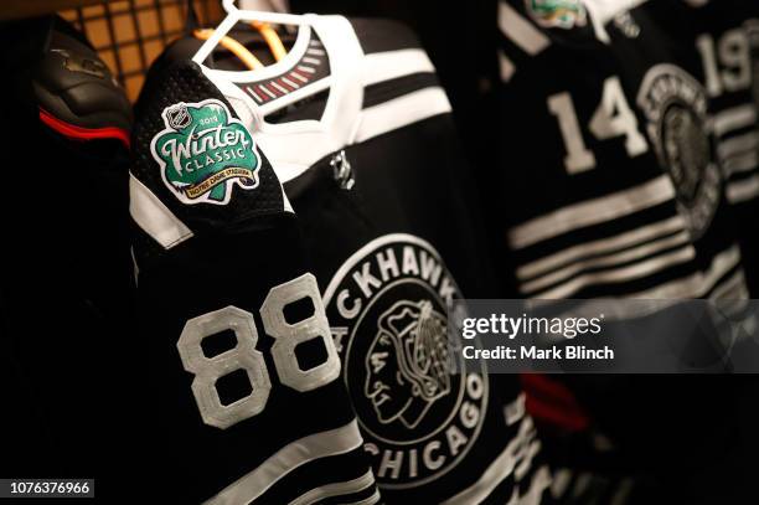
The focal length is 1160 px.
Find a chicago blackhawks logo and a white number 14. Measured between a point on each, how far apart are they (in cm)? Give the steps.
Chicago blackhawks logo: pixel (406, 360), depth ≈ 134.2 cm
White number 14: pixel (598, 125), depth ≈ 149.0 cm
Gap in the image plane ≈ 38.1 cm
Depth gap = 149.0 − 134.2 = 14.8 cm
Distance = √(gap in the image plane² + depth gap²) = √(38.1² + 14.8²) = 40.9 cm
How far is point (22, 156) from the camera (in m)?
1.222
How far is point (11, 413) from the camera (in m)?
1.217
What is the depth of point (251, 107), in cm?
123.8
